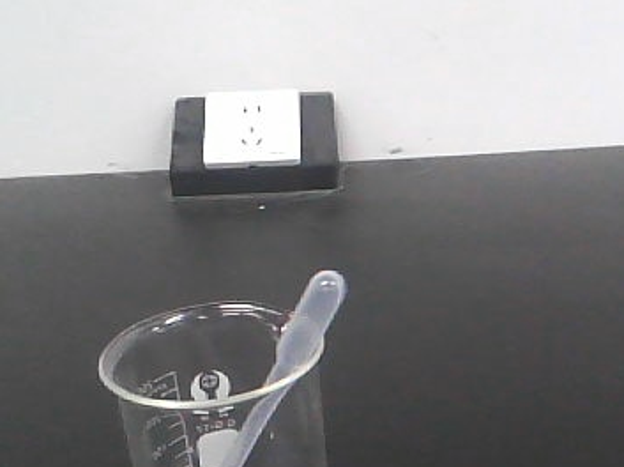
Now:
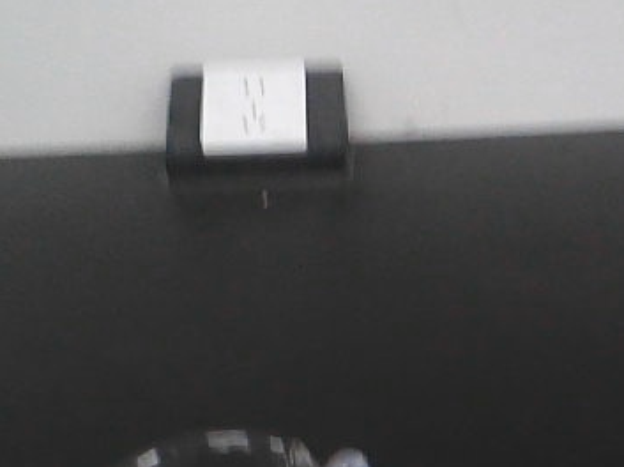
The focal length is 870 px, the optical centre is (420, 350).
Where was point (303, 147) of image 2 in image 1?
[297, 161]
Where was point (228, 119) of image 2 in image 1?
[228, 138]
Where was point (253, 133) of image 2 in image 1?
[251, 151]
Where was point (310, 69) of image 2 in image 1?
[303, 92]
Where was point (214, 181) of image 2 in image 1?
[215, 195]
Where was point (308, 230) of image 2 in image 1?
[302, 227]
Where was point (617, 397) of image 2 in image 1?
[585, 341]
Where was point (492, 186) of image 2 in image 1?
[471, 192]
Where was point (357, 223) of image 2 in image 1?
[348, 221]
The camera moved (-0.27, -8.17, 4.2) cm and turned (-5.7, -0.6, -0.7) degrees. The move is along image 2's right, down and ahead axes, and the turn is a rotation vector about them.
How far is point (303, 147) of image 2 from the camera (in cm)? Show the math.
Same point in image 1: (297, 161)
Lens distortion: small
Corrected for the turn = (297, 161) rotated by (5.7, 0.6, 0.7) degrees = (306, 67)
Parallax in y = 67 - 147 = -80 px
Pixels from centre = 67 - 350 = -283 px
Depth = (focal length * move down - pixels from centre * move ahead) / parallax = (870 * (-8.17) - (-283) * 4.2) / (-80) = (-7107.9 - (-1188.6)) / (-80) = -5919.3 / (-80) = 74.0 cm
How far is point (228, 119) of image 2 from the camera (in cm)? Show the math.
Same point in image 1: (228, 138)
Lens distortion: small
Corrected for the turn = (228, 138) rotated by (5.7, 0.6, 0.7) degrees = (235, 42)
Parallax in y = 42 - 119 = -77 px
Pixels from centre = 42 - 350 = -308 px
Depth = (focal length * move down - pixels from centre * move ahead) / parallax = (870 * (-8.17) - (-308) * 4.2) / (-77) = (-7107.9 - (-1293.6)) / (-77) = -5814.3 / (-77) = 75.5 cm
